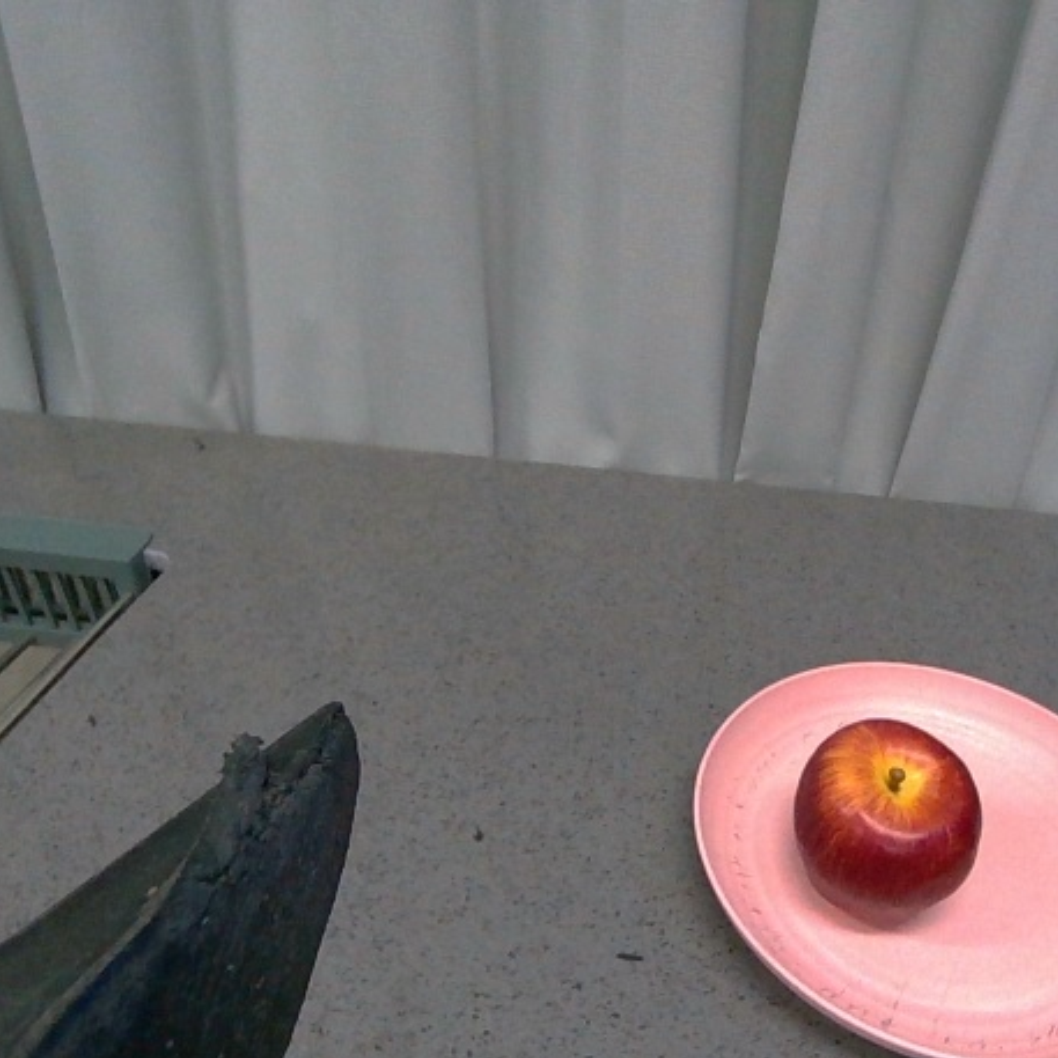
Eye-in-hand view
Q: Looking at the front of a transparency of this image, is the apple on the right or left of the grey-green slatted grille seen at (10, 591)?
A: Right
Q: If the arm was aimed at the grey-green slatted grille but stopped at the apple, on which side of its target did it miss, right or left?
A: Right
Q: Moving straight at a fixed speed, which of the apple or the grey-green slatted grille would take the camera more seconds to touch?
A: The grey-green slatted grille
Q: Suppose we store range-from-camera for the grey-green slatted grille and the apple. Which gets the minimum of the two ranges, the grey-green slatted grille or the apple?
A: The apple
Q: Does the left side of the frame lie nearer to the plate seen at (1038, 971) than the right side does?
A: No
